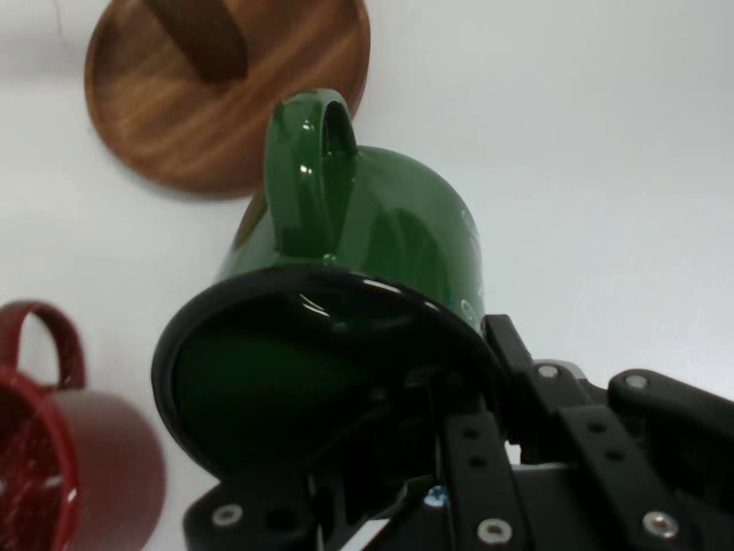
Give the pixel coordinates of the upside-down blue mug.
I can't answer that: there isn't an upside-down blue mug in the photo.
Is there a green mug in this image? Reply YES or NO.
YES.
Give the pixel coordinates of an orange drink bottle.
This image doesn't seem to have an orange drink bottle in it.
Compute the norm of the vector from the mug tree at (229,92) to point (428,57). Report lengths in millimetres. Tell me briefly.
Around 103 millimetres, point to point.
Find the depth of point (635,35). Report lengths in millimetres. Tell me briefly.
Point (635,35) sits about 350 millimetres away.
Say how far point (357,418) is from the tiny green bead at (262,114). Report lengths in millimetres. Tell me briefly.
This image doesn't seem to have a tiny green bead in it.
